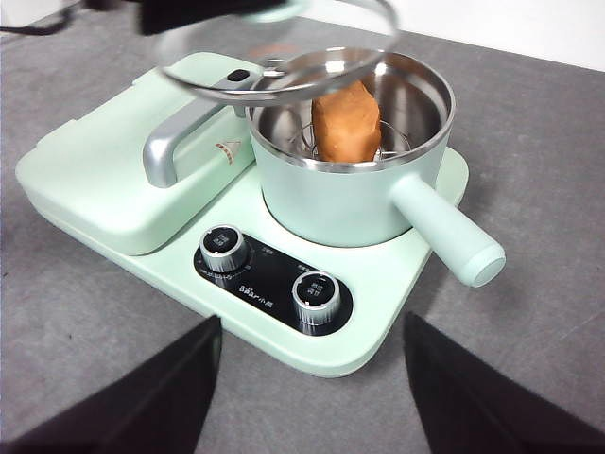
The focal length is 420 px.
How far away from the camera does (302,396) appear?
12.59 inches

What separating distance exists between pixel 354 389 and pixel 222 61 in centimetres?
37.1

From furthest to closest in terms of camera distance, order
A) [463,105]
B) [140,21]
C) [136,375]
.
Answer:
[463,105]
[140,21]
[136,375]

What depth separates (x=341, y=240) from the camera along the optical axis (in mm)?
335

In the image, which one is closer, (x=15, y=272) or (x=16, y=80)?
(x=15, y=272)

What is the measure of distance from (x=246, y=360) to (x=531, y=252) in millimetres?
274

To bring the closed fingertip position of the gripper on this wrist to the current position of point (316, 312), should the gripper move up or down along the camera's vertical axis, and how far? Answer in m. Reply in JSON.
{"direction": "down", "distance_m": 0.029}

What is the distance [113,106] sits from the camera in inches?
17.10

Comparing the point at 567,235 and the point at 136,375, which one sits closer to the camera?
the point at 136,375

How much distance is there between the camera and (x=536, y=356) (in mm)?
331

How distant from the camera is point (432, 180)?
0.321m

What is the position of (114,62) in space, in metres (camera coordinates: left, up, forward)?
(0.309, 0.258, 0.679)

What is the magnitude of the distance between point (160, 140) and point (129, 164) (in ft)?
0.189

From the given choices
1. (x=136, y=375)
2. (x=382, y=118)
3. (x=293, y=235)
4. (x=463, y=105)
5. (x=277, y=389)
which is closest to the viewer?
(x=136, y=375)

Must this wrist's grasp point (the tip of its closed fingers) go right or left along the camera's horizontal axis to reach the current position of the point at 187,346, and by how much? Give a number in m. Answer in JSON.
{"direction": "left", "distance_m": 0.030}

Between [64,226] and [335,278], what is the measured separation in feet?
0.816

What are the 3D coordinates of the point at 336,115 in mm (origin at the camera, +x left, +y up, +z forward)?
(-20, 83, 321)

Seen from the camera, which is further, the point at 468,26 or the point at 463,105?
the point at 468,26

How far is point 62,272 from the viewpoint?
0.407 m

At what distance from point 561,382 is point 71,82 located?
0.718 m

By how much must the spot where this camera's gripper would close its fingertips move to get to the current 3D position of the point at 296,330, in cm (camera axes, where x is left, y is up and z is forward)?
(1.0, -4.3, 17.1)

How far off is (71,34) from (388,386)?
79.8 centimetres

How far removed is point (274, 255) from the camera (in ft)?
1.103

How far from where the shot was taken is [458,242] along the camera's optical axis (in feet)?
0.848

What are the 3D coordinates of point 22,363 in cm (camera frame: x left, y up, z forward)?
(23.4, -11.2, 34.8)

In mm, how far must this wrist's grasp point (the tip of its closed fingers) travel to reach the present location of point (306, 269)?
202

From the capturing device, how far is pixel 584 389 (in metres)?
0.312
